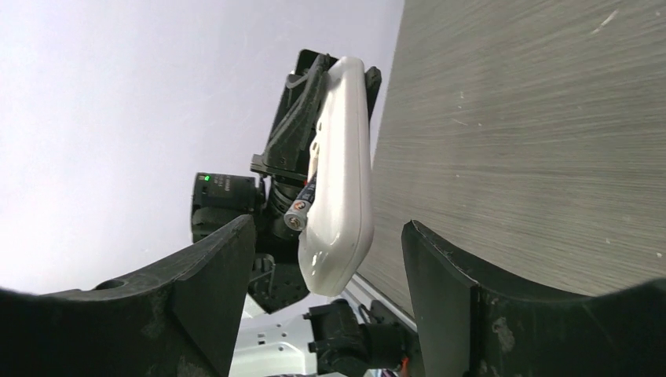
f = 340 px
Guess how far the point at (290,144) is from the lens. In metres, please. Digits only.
0.208
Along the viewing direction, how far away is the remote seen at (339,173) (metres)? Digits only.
0.131
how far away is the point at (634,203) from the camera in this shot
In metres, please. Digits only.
0.268
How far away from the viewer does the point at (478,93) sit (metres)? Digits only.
0.455
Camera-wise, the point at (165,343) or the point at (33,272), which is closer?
point at (165,343)
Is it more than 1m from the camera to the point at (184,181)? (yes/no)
No
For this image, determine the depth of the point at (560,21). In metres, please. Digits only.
0.358
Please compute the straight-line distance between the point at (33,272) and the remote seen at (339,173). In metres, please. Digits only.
0.758
